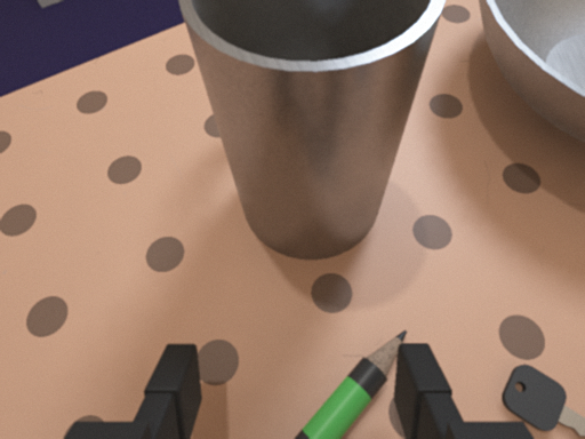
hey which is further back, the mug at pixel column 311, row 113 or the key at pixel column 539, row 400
key

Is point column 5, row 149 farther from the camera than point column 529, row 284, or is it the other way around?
point column 5, row 149

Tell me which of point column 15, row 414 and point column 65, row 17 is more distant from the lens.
point column 65, row 17

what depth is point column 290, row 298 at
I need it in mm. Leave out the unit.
179

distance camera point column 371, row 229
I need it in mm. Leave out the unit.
194

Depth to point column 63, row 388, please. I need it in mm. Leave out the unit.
166

